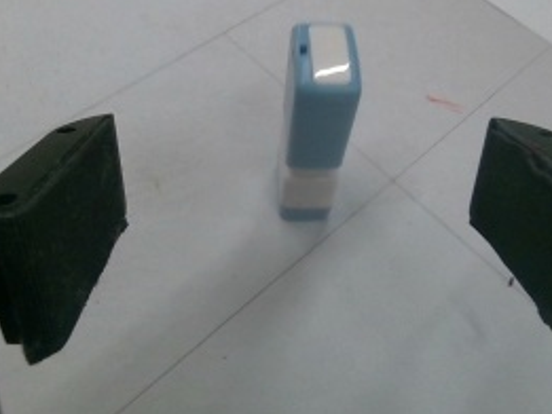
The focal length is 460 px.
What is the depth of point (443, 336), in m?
0.128
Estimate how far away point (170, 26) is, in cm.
18.7
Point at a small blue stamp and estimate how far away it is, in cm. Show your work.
Pixel: (320, 117)
Edges: (285, 120), (353, 124)
Apparent size = sqrt((353 - 285)**2 + (124 - 120)**2) = 68 px
Actual size ~ 1.5 cm
Distance = focal length * actual size / apparent size = 460 * 1.5 / 68 = 10.1 cm
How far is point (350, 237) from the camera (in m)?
0.143
